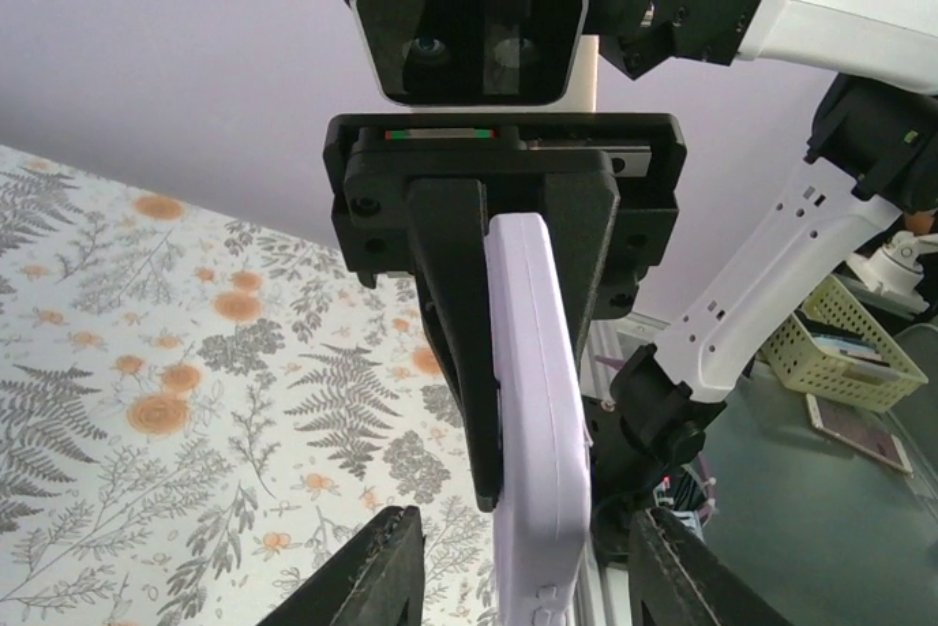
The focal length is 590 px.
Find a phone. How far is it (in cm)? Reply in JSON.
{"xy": [839, 422], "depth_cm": 83.0}
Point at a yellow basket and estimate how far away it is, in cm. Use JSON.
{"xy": [839, 378], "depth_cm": 84.0}
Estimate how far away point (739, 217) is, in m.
0.775
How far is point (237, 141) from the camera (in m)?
0.680
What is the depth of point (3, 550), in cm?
34.6
